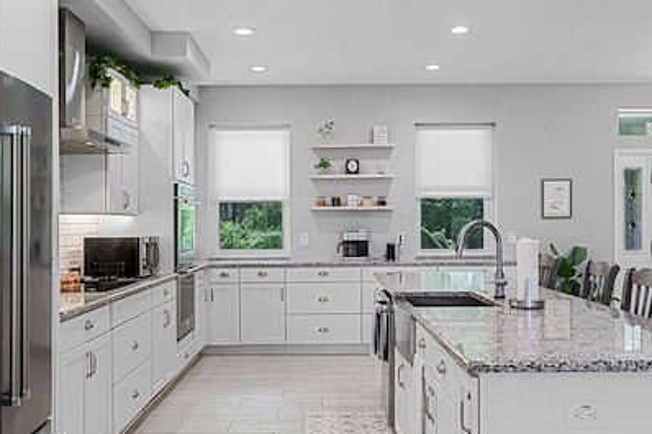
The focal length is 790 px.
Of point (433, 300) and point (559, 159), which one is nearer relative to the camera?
point (433, 300)

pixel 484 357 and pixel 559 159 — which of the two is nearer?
pixel 484 357

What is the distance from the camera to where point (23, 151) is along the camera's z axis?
2.17m

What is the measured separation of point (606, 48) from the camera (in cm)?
635

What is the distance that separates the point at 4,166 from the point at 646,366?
1.84m

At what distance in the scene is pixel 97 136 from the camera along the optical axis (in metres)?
4.65

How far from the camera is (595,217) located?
805cm

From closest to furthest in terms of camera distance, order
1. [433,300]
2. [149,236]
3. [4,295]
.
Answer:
[4,295]
[433,300]
[149,236]

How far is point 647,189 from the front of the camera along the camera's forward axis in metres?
8.10

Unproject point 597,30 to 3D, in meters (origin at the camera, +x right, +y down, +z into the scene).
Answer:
(1.97, -1.36, 5.71)

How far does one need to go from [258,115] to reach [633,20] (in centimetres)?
384

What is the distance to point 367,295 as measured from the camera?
24.7 feet

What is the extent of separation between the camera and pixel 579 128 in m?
8.04

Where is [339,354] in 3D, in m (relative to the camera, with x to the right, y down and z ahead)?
(0.13, 1.32, 7.59)

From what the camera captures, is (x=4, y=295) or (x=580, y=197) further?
(x=580, y=197)

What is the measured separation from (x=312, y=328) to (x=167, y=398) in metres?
2.05

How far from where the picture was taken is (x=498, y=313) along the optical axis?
3357 mm

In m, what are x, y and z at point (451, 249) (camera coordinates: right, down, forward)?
(1.28, 0.33, 8.09)

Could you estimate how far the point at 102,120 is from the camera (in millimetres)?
4908

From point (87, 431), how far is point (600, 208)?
5913 millimetres

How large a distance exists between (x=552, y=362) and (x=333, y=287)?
5.33 m

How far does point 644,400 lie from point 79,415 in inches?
98.9

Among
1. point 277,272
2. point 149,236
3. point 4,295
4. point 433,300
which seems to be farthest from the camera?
point 277,272
